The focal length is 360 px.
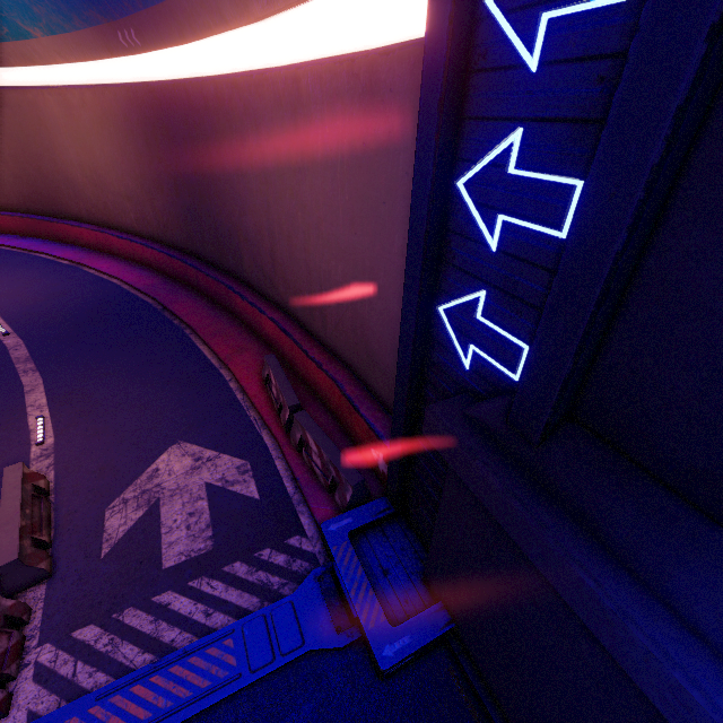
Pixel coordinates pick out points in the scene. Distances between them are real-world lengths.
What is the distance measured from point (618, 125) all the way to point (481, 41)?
69.9 inches

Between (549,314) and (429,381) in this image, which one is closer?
(549,314)

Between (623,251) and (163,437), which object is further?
(163,437)

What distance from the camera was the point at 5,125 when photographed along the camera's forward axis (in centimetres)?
1967

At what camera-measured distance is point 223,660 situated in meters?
5.51

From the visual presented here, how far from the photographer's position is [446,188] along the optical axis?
3.97m

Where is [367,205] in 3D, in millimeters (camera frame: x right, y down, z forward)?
(114, -2867, 6625)

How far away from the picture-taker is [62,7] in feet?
41.4

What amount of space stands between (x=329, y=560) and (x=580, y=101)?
7.38 meters

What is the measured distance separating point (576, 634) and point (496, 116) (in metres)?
4.77

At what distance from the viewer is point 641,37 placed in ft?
6.59

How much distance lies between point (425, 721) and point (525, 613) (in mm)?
2665

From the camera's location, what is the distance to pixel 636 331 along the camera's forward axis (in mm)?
2660

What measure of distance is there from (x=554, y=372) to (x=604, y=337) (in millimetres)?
457

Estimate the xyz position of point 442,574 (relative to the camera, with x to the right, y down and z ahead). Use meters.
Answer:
(1.26, 3.31, 5.62)

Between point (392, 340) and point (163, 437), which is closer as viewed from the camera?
point (392, 340)

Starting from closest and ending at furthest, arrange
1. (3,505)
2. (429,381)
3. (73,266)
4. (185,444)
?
(429,381)
(3,505)
(185,444)
(73,266)

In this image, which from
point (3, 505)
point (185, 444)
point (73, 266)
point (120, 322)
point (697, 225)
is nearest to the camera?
point (697, 225)

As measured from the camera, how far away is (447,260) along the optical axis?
429cm

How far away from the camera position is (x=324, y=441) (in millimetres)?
7957

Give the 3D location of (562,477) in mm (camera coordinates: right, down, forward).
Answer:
(1783, 1030, 3215)

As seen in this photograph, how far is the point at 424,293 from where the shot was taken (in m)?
4.61

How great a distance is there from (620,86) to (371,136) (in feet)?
15.0
